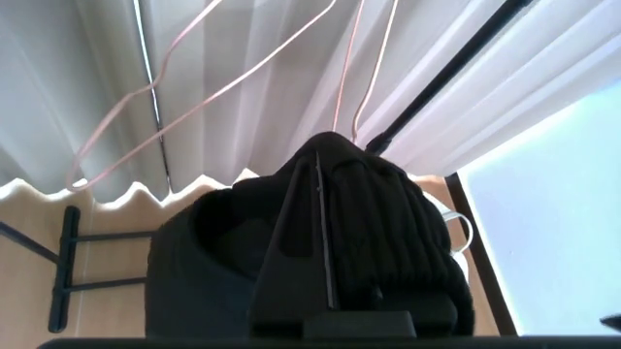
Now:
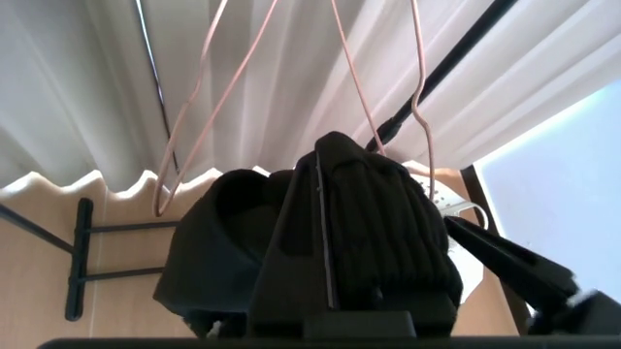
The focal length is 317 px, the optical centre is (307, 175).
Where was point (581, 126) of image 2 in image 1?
[560, 138]
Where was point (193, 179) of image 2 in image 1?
[184, 188]
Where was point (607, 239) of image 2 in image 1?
[585, 246]
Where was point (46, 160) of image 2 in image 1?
[31, 166]
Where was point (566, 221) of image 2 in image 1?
[547, 229]
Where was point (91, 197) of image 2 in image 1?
[78, 205]
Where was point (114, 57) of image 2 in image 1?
[107, 67]
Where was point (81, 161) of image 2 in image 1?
[68, 168]
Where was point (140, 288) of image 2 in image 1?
[126, 298]
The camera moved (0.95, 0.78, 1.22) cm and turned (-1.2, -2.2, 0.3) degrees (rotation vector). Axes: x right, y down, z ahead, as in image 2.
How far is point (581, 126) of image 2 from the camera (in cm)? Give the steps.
Match in image 1: (560, 138)
Lens distortion: small
With the camera's turn undone = (560, 138) rotated by (1.2, 2.2, -0.3) degrees = (581, 129)
Shift in y = 129 - 126 = 3 px, too small to triangulate
Depth ≈ 114.8 cm
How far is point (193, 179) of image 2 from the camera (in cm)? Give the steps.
Match in image 1: (184, 188)
Lens distortion: small
With the camera's turn undone = (184, 188) rotated by (1.2, 2.2, -0.3) degrees = (198, 182)
Shift in x = 198 - 193 = 5 px, too small to triangulate
Depth ≈ 122.4 cm
